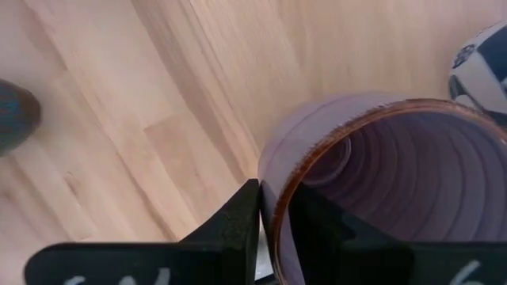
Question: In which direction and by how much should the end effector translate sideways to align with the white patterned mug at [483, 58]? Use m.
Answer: Right by 0.114 metres.

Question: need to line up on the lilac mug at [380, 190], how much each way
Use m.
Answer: Right by 0.061 metres, down by 0.019 metres.

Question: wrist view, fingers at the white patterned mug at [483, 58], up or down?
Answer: Up.

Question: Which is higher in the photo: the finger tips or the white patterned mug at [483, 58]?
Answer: The white patterned mug at [483, 58].

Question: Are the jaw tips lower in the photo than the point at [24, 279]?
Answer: No.

